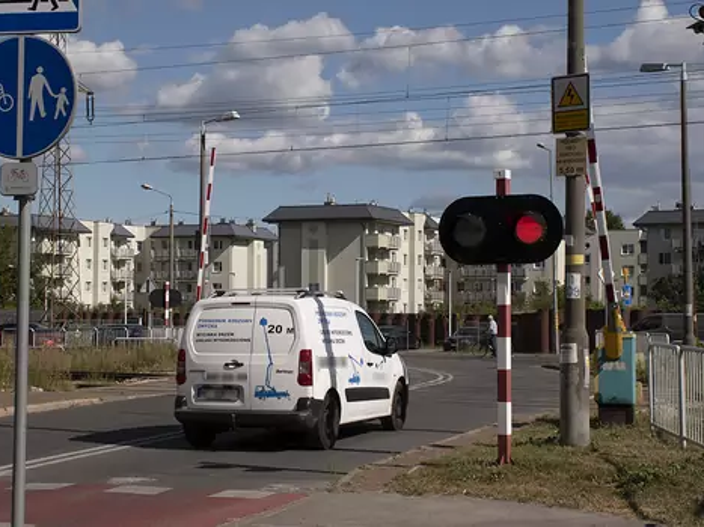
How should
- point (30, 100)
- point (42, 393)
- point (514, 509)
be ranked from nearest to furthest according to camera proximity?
point (30, 100)
point (514, 509)
point (42, 393)

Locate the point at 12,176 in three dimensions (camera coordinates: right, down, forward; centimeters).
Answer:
(-159, -41, 556)

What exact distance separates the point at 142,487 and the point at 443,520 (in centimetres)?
363

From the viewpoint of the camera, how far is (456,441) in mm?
14864

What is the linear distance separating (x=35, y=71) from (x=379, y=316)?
239 feet

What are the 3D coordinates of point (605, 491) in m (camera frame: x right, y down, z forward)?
(2.15, 1.94, 10.24)

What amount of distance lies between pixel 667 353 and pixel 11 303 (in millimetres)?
66847

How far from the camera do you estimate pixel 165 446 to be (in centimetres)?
1554

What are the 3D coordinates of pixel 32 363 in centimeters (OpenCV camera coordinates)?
(-772, 242, 2862)

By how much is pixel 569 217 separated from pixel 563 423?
2247 mm

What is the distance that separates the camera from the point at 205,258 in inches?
1102

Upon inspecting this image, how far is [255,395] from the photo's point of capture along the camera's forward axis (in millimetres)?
14648

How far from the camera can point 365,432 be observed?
17.5 metres

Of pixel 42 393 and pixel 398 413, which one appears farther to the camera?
pixel 42 393

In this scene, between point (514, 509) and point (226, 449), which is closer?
point (514, 509)

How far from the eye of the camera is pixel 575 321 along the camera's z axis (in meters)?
13.1

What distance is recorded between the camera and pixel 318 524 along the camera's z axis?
359 inches

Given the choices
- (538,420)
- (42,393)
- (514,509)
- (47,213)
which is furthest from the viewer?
(47,213)

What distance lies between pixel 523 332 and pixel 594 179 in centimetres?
4890

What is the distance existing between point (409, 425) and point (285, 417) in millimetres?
4361

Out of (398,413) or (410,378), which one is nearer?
(398,413)

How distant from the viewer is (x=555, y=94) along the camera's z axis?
40.8 ft

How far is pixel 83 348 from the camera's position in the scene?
112ft
